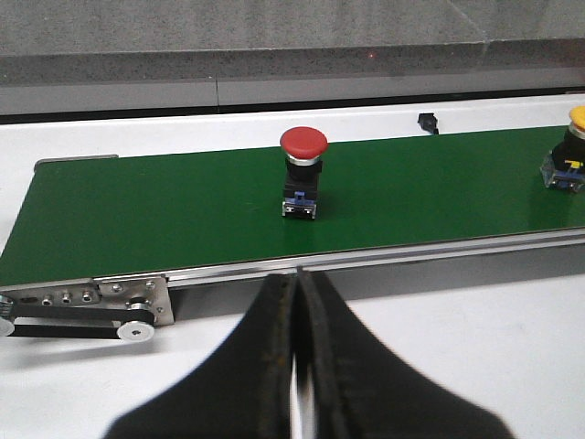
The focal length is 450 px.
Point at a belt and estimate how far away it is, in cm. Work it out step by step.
Position in the image: (164, 210)
Edge pixels: (14, 225), (537, 174)
Size in the image = √((537 - 14)² + (225 - 174)²) = 525 px
Real size ≈ 48.2 cm
Distance from the camera = focal length · real size / size in the image = 450 · 48.2 / 525 = 41.3 cm
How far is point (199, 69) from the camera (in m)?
0.585
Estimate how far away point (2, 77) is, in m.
0.560
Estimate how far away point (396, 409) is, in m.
0.061
